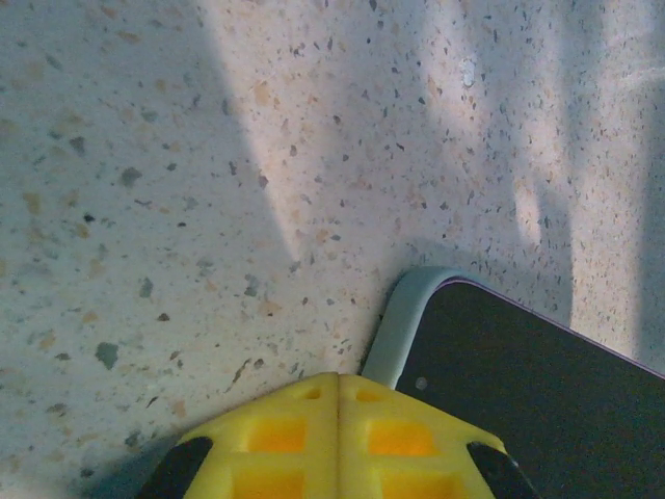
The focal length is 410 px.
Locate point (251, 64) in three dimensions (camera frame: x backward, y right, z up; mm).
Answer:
(-76, -15, 35)

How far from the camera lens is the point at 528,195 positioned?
14.8 cm

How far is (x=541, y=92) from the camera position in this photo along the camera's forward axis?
0.487 ft

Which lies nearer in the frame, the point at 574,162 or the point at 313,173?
the point at 313,173

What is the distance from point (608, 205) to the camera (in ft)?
0.66

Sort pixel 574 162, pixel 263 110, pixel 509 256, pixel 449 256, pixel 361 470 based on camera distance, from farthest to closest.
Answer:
pixel 574 162
pixel 509 256
pixel 449 256
pixel 263 110
pixel 361 470

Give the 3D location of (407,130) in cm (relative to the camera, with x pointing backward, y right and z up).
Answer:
(-10.5, 1.9, 3.1)

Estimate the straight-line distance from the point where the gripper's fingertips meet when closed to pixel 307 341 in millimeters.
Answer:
16

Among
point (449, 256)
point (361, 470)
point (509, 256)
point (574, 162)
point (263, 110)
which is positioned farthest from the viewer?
point (574, 162)

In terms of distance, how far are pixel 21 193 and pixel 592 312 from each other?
230mm

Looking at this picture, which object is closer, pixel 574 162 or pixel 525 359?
pixel 525 359

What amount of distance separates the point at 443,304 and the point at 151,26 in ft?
0.28

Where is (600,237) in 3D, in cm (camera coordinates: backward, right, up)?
(-19.8, 13.2, 0.6)

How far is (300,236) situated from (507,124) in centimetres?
9.0

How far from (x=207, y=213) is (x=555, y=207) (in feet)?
0.48

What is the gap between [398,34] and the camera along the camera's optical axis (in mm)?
100

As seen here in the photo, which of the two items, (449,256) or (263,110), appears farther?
(449,256)

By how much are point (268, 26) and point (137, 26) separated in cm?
2.5

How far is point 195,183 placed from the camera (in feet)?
0.23

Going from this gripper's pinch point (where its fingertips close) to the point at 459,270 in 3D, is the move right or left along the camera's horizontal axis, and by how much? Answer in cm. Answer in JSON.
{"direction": "right", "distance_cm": 3.3}

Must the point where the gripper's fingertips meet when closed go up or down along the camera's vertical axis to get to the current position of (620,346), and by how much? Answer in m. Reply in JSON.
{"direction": "down", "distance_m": 0.023}

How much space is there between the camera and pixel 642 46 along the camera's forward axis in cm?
21.3

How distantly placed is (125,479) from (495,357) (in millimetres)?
95

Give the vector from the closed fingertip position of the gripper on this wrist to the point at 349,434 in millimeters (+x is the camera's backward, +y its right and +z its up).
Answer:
(28, 2, 4)

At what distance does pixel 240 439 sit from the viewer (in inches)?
2.56

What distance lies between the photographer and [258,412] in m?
0.07

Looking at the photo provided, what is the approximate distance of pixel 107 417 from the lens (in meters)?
0.07
